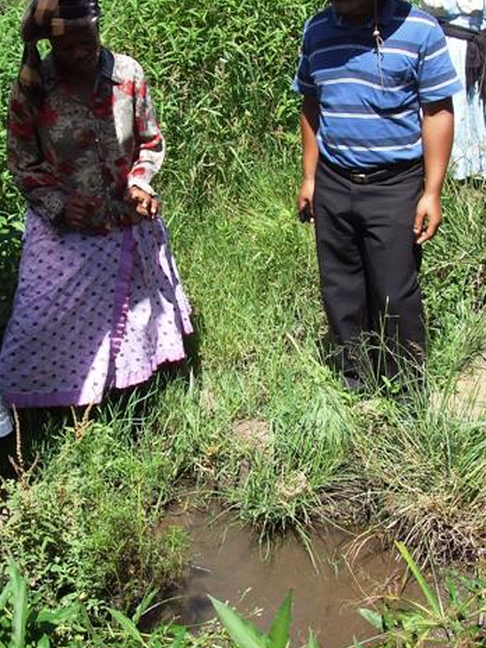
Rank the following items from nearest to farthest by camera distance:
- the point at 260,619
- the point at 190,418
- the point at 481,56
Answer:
the point at 260,619 → the point at 190,418 → the point at 481,56

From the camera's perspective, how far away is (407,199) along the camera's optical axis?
341 centimetres

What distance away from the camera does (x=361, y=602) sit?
3.03 metres

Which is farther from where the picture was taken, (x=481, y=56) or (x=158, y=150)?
(x=481, y=56)

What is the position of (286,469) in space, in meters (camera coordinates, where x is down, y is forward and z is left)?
(0.52, 3.48, -0.16)

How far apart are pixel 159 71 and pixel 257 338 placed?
1.77 meters

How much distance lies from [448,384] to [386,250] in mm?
541

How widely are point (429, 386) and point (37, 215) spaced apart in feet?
5.17

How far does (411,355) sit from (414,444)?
19.1 inches

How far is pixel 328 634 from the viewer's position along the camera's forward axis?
2.93m

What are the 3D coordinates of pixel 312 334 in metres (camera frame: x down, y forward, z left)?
(0.04, 4.13, -0.29)

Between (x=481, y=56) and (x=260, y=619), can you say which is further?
(x=481, y=56)

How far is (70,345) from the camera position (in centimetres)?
362

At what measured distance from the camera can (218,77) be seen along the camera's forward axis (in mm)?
5329

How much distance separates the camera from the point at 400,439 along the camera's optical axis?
3.38 metres

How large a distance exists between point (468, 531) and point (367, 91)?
4.88 feet

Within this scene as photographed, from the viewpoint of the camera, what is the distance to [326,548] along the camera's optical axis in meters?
3.29

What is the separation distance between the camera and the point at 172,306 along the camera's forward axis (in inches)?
150

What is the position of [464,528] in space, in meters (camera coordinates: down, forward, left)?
(0.67, 3.16, -0.72)

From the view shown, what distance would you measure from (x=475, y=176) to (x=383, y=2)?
6.38 feet

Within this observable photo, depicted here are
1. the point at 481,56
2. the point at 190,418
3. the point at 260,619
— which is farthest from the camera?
the point at 481,56

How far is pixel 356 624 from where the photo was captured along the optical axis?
2963mm
